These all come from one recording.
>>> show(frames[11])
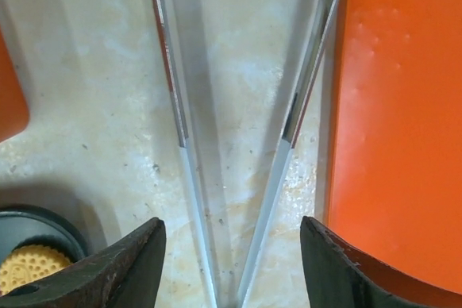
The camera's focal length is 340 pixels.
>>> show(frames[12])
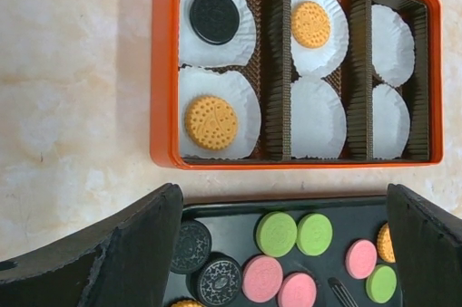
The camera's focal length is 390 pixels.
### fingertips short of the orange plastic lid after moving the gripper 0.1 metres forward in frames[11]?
No

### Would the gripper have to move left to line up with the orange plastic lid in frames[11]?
No

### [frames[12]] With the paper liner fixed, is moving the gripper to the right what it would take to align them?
No

